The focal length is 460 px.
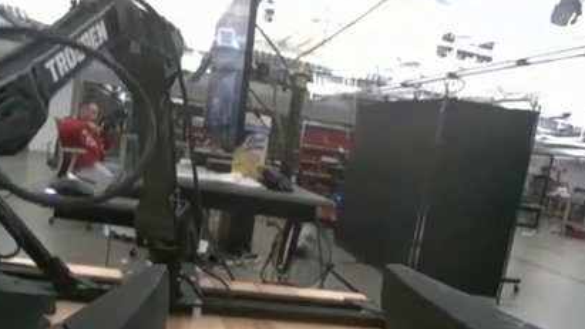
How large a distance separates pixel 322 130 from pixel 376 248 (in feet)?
5.132

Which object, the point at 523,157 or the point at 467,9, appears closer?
the point at 523,157

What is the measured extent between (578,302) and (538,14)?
287.1cm

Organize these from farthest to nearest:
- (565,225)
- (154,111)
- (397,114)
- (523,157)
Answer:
1. (565,225)
2. (397,114)
3. (523,157)
4. (154,111)

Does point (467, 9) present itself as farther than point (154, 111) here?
Yes

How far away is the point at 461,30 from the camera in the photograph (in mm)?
5165

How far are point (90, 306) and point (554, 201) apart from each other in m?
6.458

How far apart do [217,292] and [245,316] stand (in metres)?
0.068

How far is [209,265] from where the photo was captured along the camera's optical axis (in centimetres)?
80.1

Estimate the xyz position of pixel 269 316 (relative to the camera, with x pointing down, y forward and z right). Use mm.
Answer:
(241, 716, -37)

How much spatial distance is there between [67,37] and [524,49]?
219.57 inches

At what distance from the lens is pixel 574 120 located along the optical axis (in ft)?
18.084

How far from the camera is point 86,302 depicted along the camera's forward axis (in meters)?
0.628

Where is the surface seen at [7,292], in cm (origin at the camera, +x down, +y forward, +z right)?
(8.0, 26.4, -17.9)

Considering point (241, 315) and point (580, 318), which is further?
point (580, 318)

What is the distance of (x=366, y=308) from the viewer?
80.3 centimetres

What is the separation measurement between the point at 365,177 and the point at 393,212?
65.8 cm

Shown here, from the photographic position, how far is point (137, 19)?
0.485 meters

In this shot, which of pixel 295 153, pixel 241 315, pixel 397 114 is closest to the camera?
pixel 241 315

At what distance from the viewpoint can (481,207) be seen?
4087 millimetres

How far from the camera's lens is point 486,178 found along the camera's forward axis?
4062 millimetres

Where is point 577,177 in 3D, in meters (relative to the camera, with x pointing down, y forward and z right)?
(0.165, 5.698, 3.216)

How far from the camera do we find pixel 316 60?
16.967 ft
